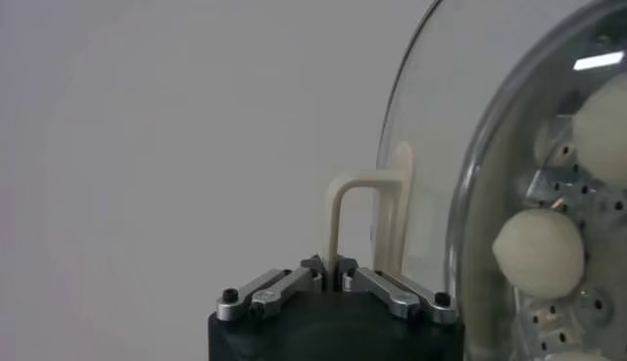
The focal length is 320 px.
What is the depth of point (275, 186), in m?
0.526
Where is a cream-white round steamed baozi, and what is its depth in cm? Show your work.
Pixel: (538, 251)
Edge pixels: (538, 209), (538, 297)
Apparent span = 297 - 209 = 88 px
True span: about 7.5 cm
Depth = focal length * true span / apparent span = 320 * 7.5 / 88 = 27.3 cm
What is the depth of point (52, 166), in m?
0.520
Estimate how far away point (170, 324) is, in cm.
55.5
